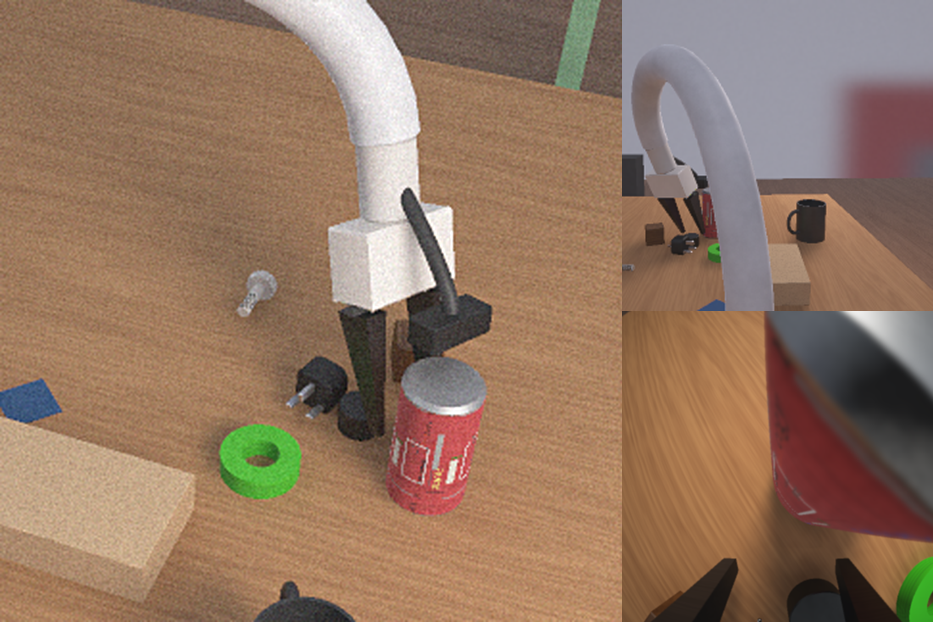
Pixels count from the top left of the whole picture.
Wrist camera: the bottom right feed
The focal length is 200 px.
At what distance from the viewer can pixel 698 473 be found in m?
0.133

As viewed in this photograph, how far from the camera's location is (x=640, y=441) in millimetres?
140

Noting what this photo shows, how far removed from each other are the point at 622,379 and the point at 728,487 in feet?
0.603

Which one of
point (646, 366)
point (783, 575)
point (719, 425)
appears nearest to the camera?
point (783, 575)

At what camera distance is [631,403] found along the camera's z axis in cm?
15.0

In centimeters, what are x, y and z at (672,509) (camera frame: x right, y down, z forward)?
(-7.6, 2.9, 12.6)

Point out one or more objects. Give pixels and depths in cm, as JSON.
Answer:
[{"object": "cylinder", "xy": [815, 612], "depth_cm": 8.6}, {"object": "can", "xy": [895, 404], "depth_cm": 1.1}]

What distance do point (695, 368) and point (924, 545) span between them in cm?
25.1

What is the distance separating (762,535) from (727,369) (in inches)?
5.44

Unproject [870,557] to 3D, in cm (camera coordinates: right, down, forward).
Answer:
(6.5, 6.4, 11.7)

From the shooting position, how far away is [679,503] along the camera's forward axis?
0.127m

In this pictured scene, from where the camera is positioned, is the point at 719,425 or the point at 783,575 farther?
the point at 719,425

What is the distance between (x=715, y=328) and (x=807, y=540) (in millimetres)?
225

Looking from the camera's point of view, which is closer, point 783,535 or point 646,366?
point 783,535

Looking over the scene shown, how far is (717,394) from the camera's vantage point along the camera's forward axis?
149 mm

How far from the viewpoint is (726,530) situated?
123 millimetres

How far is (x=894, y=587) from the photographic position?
110 mm

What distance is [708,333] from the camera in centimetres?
17.2
